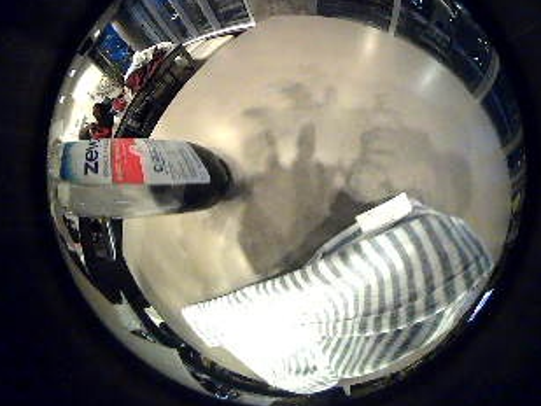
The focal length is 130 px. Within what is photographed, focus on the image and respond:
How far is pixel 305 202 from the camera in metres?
0.123

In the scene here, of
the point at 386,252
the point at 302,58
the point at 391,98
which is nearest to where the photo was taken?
the point at 386,252

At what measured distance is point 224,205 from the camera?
149 mm

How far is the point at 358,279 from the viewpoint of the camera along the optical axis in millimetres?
77

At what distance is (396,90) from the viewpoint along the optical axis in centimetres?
8.3

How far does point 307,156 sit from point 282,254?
10.0 cm

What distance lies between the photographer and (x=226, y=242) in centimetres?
14.8

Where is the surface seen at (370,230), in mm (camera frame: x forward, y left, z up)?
(81, -71, -24)

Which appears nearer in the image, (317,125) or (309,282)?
(309,282)

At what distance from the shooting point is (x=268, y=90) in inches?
5.31

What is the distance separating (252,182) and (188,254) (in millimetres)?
137

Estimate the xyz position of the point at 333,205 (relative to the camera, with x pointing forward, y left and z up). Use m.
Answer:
(0.115, -0.058, -0.004)

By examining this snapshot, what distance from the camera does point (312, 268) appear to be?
0.097m

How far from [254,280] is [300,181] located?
11.6 cm

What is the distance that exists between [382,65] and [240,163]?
282mm

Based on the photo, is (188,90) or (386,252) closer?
(386,252)

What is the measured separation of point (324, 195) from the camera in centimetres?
11.7

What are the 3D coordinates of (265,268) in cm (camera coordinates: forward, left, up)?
(13.4, 0.7, -6.8)

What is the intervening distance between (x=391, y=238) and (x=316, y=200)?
0.235 feet

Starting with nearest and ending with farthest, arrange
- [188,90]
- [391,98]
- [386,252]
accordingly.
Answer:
[386,252], [391,98], [188,90]

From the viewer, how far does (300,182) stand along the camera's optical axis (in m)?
0.124

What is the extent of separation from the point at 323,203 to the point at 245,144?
0.107 meters

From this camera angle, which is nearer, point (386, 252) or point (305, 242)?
point (386, 252)
